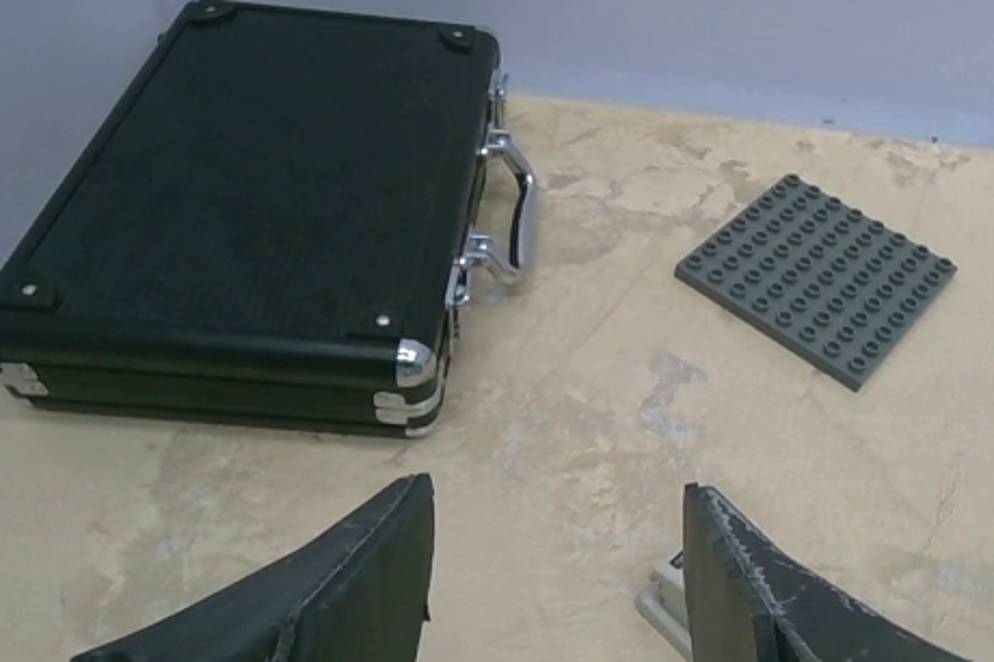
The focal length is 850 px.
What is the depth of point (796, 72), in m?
0.619
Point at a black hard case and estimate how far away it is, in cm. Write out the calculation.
Pixel: (243, 184)
Endpoints: (51, 198), (529, 234)
Apparent size = sqrt((529 - 51)**2 + (234 - 198)**2) = 479 px
Physical size ~ 24.4 cm
Depth = focal length * physical size / apparent size = 850 * 24.4 / 479 = 43.3 cm
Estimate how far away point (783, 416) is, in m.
0.446
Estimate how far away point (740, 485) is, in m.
0.416
